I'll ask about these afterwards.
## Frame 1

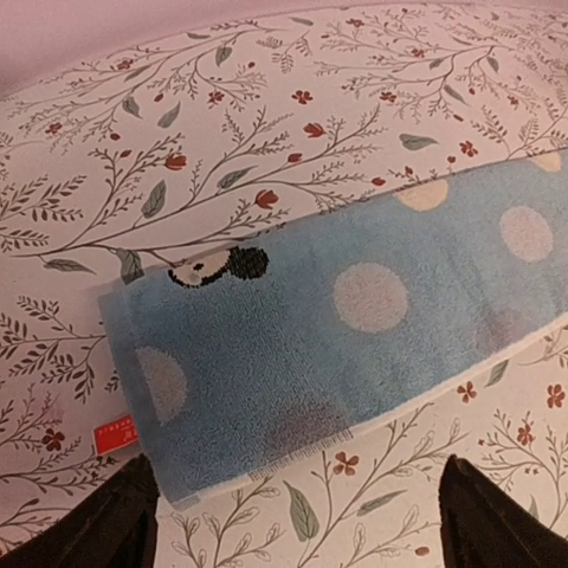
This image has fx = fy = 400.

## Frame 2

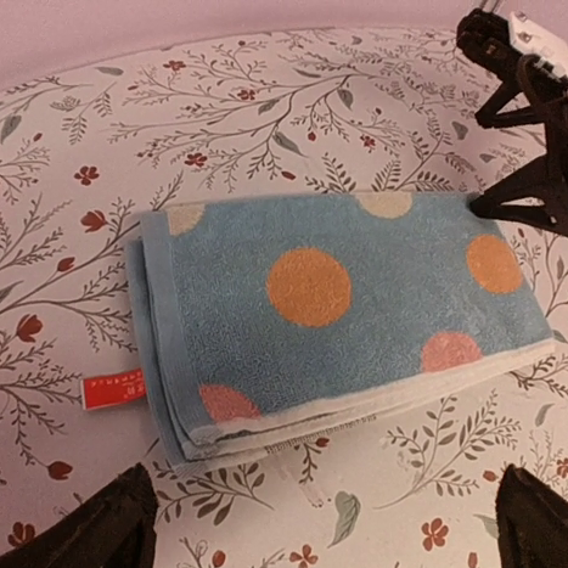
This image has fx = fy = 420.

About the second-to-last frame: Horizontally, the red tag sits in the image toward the left.
